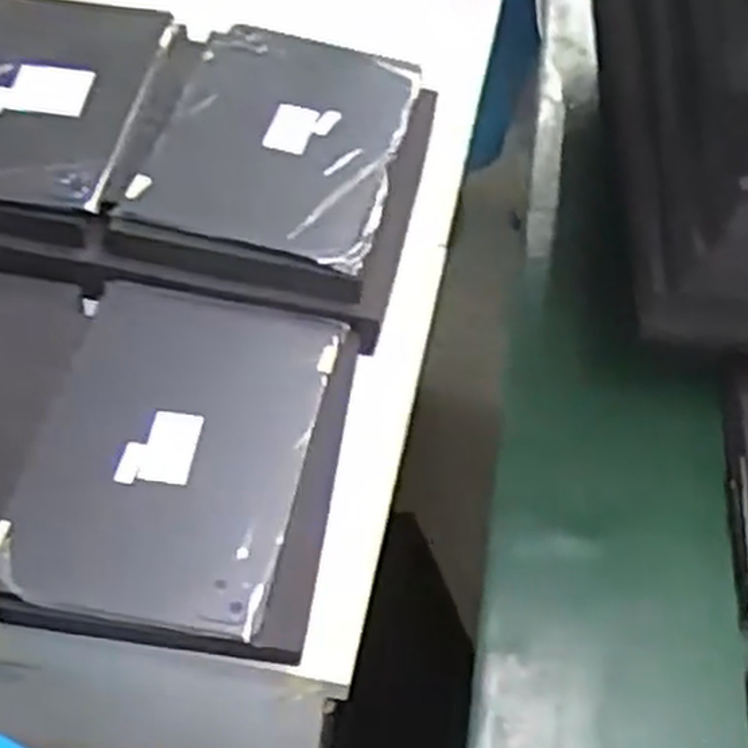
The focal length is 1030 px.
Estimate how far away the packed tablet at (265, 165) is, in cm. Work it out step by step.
Endpoints: (154, 135), (388, 194)
Actual size ≈ 18.7 cm
Apparent size = √((388 - 154)² + (194 - 135)²) = 241 px
Depth = focal length · actual size / apparent size = 1030 · 18.7 / 241 = 79.9 cm
